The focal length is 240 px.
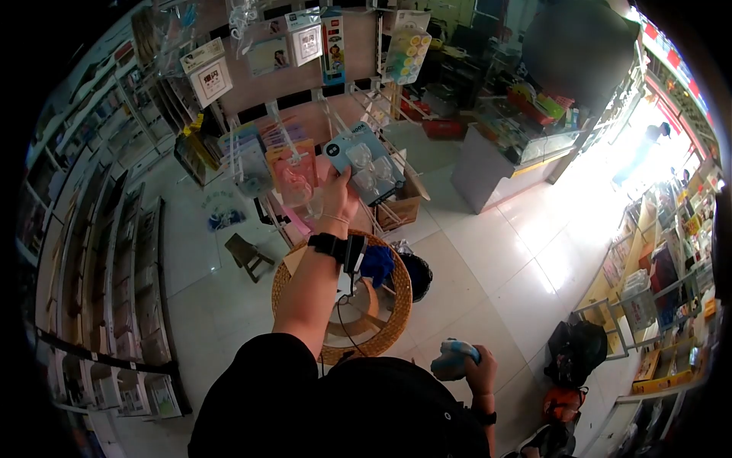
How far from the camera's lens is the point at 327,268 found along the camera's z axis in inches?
15.98

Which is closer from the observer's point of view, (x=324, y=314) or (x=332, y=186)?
(x=324, y=314)

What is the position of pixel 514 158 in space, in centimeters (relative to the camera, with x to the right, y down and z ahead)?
(90.9, -56.4, 124.1)

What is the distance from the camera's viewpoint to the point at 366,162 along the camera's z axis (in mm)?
448

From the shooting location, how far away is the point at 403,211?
1.218 meters

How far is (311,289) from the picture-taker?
1.251 ft

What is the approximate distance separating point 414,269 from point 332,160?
0.900m

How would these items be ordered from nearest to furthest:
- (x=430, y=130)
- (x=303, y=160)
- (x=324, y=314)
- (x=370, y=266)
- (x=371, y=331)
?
(x=324, y=314), (x=303, y=160), (x=370, y=266), (x=371, y=331), (x=430, y=130)

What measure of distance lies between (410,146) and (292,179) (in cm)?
188.6

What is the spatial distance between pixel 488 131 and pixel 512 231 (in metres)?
0.832

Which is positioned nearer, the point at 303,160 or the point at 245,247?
the point at 303,160

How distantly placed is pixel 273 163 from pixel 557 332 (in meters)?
1.955

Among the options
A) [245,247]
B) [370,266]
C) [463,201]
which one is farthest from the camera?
[463,201]

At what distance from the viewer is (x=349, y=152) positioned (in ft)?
1.437

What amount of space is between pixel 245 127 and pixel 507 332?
65.69 inches

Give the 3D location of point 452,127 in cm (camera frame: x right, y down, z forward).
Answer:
(79.5, -119.8, 207.0)

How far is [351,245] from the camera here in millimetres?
416

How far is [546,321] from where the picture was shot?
1296 millimetres

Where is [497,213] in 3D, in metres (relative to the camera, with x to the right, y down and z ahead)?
(1.036, -0.272, 1.762)

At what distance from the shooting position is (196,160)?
503 millimetres

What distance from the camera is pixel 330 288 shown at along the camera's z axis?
404mm

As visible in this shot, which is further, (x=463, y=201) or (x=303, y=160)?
(x=463, y=201)

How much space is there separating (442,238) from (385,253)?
83.6cm
